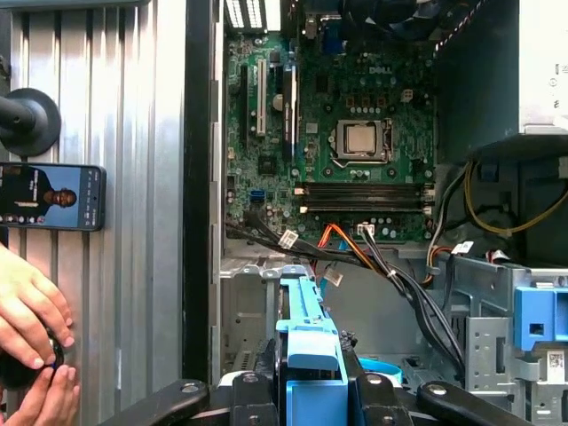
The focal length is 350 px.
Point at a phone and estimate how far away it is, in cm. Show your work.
Location: (59, 197)
Opposite edges: (50, 228), (53, 164)
Size in the image = √((53 - 50)² + (228 - 164)²) = 64 px
Actual size ≈ 7.7 cm
Distance = focal length × actual size / size in the image = 350 × 7.7 / 64 = 42.1 cm
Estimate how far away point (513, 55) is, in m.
0.278
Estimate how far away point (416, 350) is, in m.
0.431
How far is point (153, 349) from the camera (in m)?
0.429
